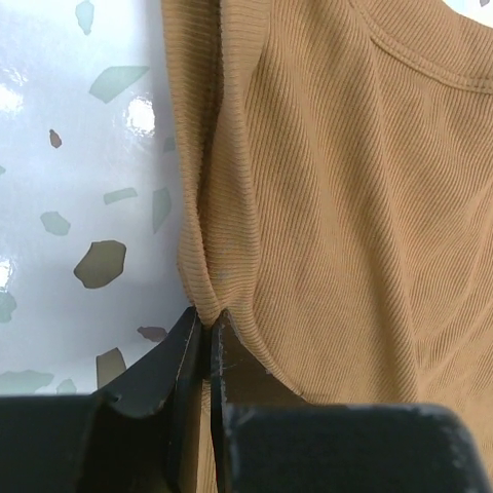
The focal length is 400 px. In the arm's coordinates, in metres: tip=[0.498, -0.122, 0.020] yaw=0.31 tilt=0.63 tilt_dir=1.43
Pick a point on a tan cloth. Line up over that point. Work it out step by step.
Tan cloth: at (364, 139)
Going straight down, the gripper lands at: (205, 311)
Error right in the image ≈ 0.059 m
Error up in the image ≈ 0.064 m
Image right, in the arm's axes = (cos(yaw), sin(yaw)) = (cos(0.31), sin(0.31)) = (0.952, 0.305)
Image up, in the arm's axes = (-sin(yaw), cos(yaw)) = (-0.305, 0.952)
Move = error right × image right + error up × image up = 0.059 × (0.952, 0.305) + 0.064 × (-0.305, 0.952) = (0.037, 0.079) m
Target = tip + move = (0.498, -0.122) + (0.037, 0.079) = (0.535, -0.043) m
Length of the move = √(0.037² + 0.079²) = 0.087 m
Already lined up (within 0.02 m)? 0.087 ≥ 0.02, so no
